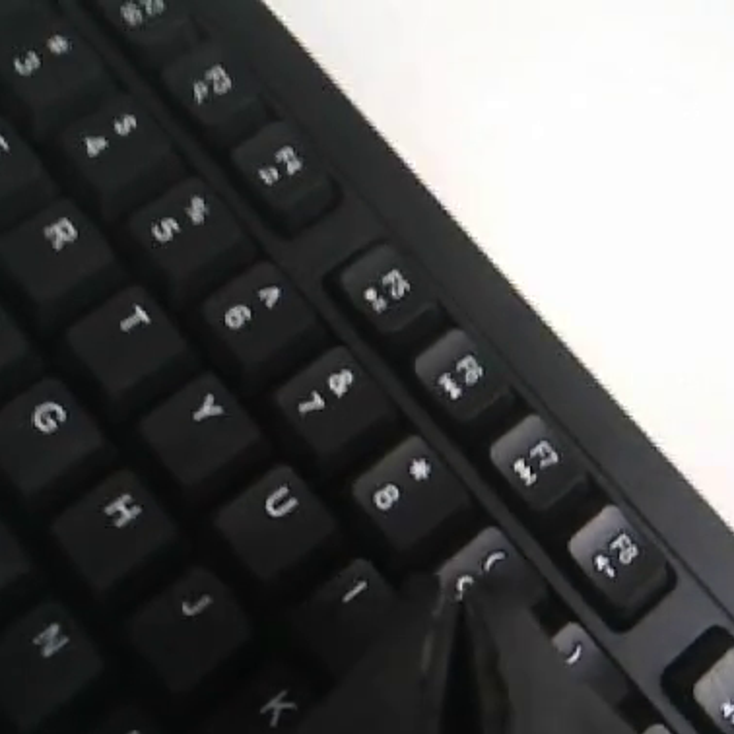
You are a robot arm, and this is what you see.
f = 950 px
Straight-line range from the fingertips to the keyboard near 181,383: 7.0 cm.
